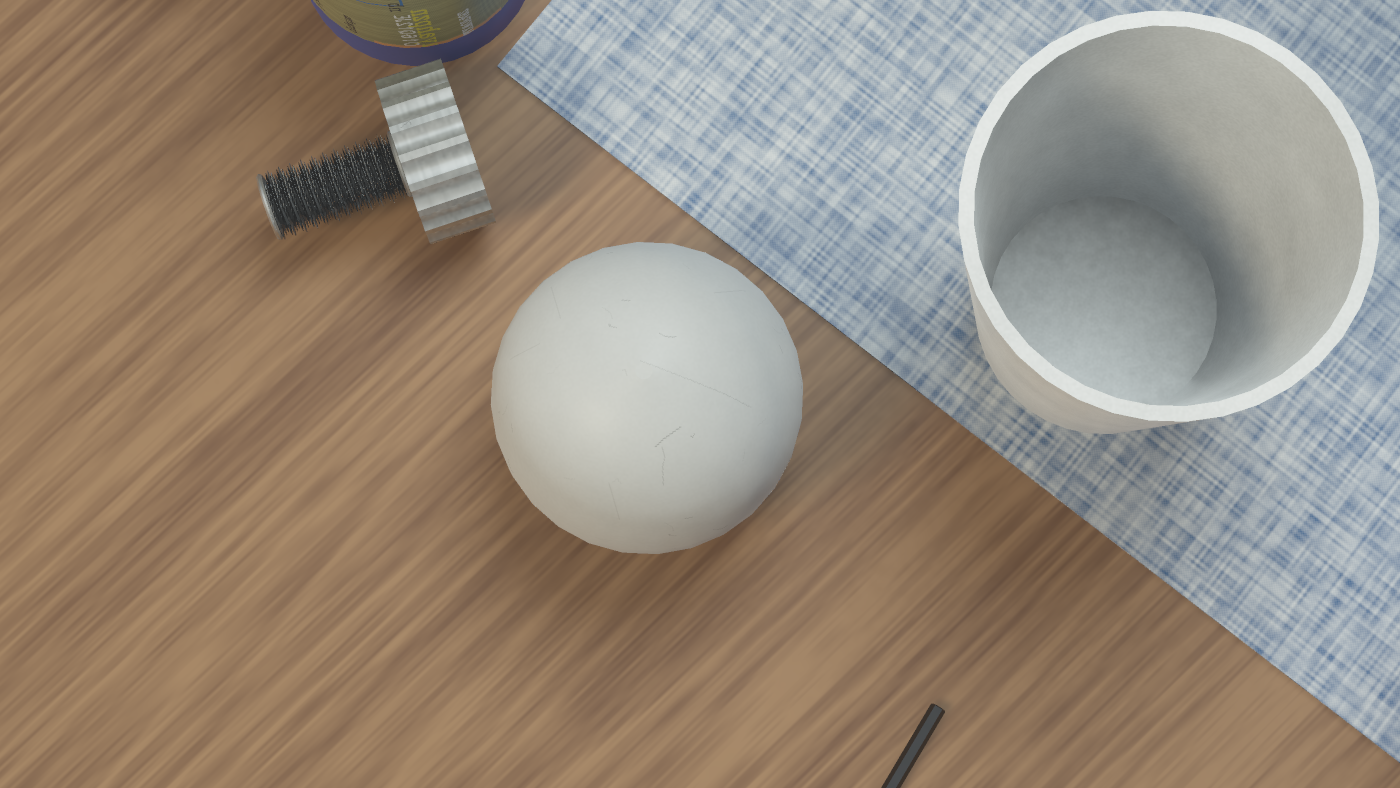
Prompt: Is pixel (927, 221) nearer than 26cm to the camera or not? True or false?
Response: False

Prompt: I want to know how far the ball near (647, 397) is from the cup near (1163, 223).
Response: Roughly 14.0cm

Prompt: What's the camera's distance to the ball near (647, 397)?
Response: Roughly 57.6cm

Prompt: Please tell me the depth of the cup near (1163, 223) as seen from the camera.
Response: Roughly 64.4cm

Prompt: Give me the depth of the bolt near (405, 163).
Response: Roughly 61.4cm

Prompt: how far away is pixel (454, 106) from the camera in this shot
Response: Roughly 61.5cm

